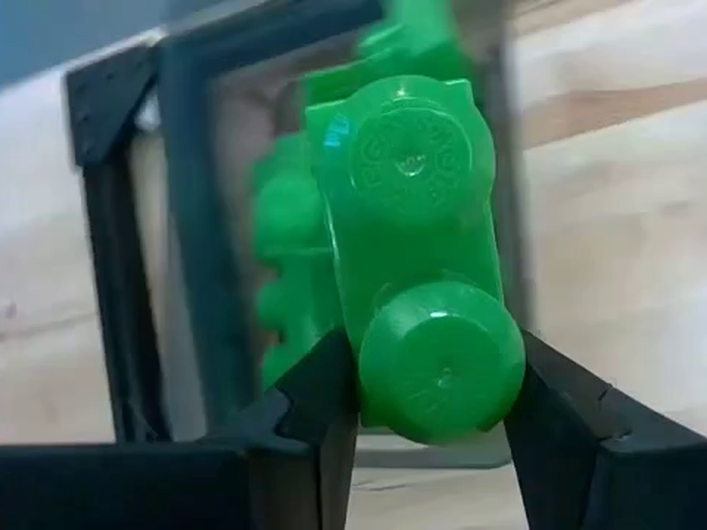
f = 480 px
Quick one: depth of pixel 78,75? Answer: about 29.2cm
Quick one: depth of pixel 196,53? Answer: about 25.8cm
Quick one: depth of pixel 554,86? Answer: about 23.4cm
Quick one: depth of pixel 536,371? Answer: about 7.9cm
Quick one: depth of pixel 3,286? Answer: about 32.4cm
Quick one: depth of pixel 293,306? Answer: about 19.9cm
